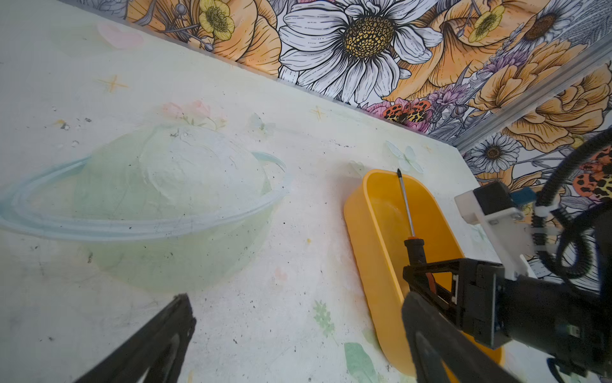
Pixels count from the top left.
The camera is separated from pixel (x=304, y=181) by 13.2in.
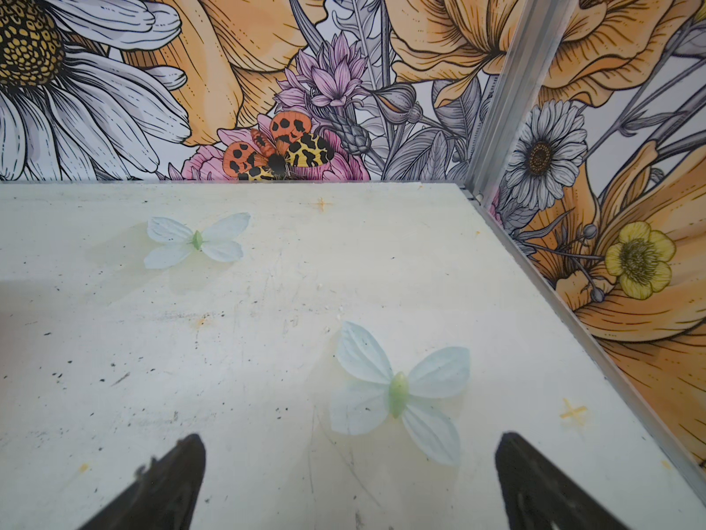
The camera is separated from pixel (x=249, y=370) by 8.3in.
